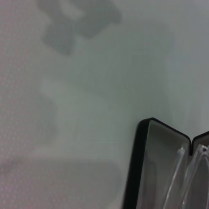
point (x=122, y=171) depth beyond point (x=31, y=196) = 4.8 centimeters
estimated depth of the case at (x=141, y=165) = 22.7 centimeters
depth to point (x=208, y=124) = 32.6 centimeters
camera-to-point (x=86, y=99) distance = 23.0 centimeters
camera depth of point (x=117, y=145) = 23.8 centimeters
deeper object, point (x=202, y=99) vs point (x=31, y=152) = point (x=202, y=99)
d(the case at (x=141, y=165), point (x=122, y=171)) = 1.9 centimeters
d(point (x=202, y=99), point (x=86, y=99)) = 17.5 centimeters
